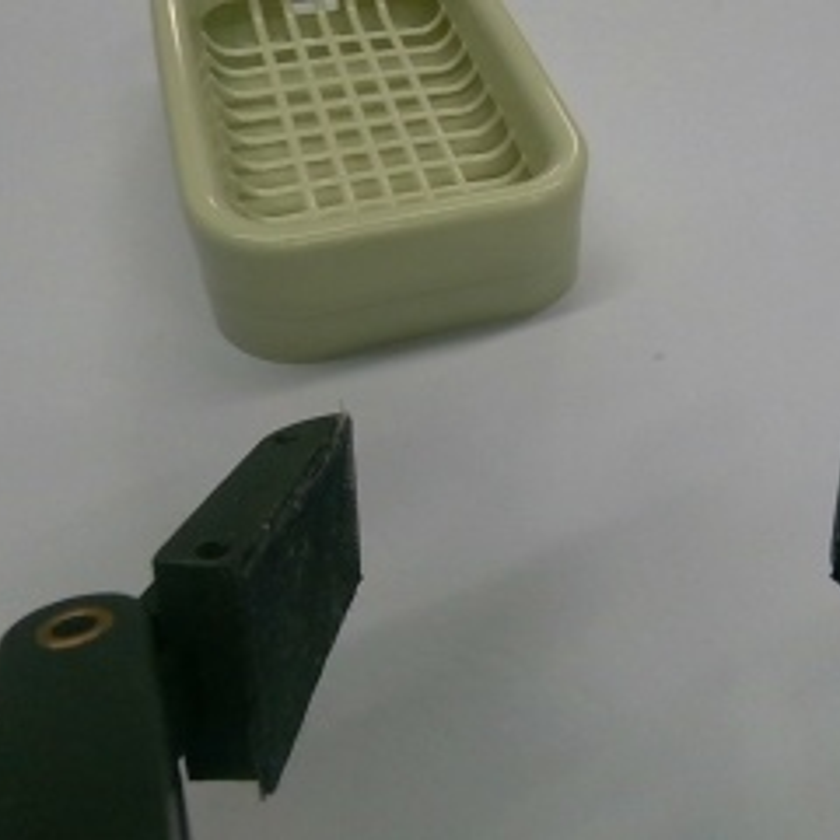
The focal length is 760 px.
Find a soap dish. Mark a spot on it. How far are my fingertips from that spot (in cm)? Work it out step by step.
Where the fingertips would meet: at (583, 470), depth ≈ 11.4 cm
Soap dish: at (379, 148), depth ≈ 18.1 cm
Forward = object depth − fingertip depth = 18.1 − 11.4 = 6.7 cm
Right of the fingertips ≈ -4.3 cm
Down from the fingertips ≈ -7.2 cm
Straight-line distance = √(forward² + right² + down²) = √(6.7² + (-4.3)² + (-7.2)²) = 10.7 cm
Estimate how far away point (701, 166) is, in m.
0.212
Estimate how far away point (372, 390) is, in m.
0.163
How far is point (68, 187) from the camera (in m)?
0.191
